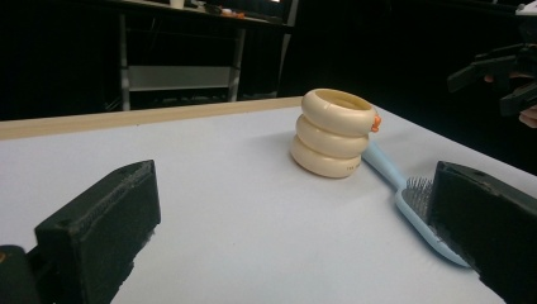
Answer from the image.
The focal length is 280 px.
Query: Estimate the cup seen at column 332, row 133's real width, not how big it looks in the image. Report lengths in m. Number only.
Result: 0.097
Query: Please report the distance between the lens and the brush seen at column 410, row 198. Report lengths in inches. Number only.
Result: 13.3
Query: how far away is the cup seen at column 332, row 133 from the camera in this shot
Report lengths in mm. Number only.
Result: 345
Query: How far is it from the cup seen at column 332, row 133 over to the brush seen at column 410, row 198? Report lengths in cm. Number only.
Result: 12.5
